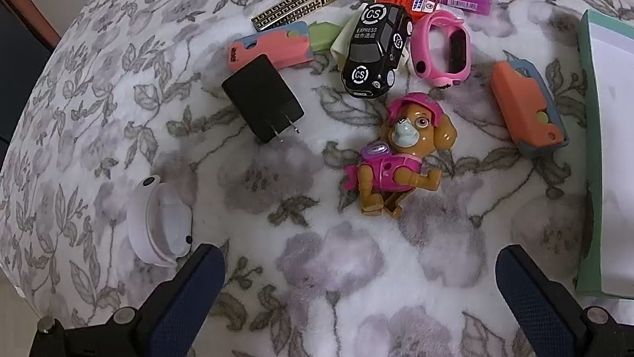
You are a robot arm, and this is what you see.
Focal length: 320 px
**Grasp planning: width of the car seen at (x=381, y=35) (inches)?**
About 1.3 in

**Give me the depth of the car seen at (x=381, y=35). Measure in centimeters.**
About 19.0 cm

